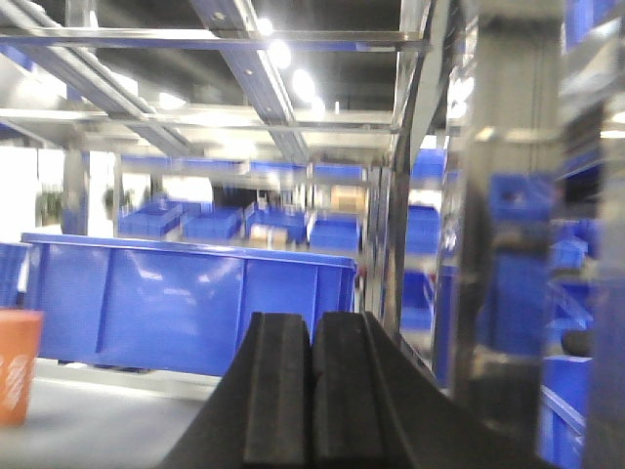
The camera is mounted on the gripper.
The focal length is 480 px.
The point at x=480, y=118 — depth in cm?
22.4

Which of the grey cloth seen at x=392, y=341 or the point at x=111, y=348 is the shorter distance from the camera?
Not found

